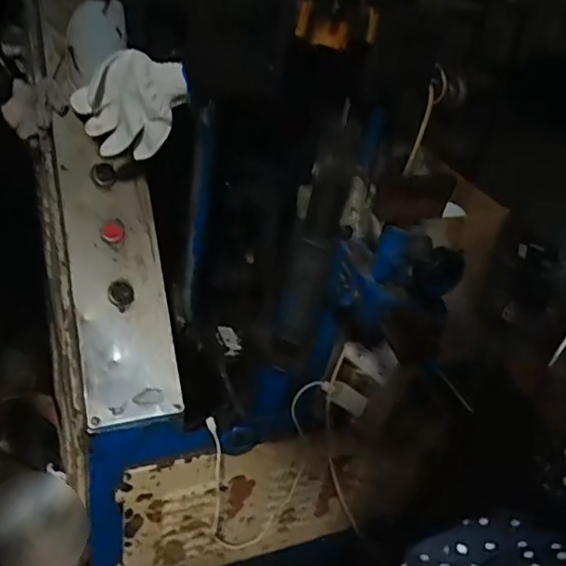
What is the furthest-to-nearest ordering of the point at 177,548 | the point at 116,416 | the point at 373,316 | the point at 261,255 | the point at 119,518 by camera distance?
the point at 261,255 → the point at 177,548 → the point at 119,518 → the point at 116,416 → the point at 373,316

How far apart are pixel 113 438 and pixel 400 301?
1.361 feet

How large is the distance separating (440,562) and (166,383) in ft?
1.87

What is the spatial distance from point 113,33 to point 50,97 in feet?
0.41

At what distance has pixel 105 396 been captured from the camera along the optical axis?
2.531 ft

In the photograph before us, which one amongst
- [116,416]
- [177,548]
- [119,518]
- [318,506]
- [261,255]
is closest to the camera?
[116,416]

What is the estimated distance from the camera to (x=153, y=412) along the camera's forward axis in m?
0.79

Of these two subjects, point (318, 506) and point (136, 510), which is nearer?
point (136, 510)

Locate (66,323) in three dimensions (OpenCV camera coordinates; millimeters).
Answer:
(-300, 56, 812)

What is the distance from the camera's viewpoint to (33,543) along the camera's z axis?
935 millimetres

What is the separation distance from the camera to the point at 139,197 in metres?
0.86

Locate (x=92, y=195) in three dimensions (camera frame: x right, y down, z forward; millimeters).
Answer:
(-271, -125, 834)

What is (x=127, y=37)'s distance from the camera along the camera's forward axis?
0.81 m

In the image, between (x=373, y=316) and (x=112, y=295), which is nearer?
(x=373, y=316)

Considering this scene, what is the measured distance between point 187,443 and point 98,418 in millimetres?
133

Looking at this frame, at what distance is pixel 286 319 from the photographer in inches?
37.04

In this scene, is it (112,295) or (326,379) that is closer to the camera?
(112,295)

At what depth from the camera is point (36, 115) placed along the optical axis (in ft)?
2.72

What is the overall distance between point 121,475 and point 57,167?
445 millimetres

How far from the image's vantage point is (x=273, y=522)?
1015 mm

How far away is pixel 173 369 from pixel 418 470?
0.50 m

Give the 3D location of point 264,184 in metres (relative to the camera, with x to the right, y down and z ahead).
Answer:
(-0.032, -0.174, 1.034)

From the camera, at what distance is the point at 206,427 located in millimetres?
820
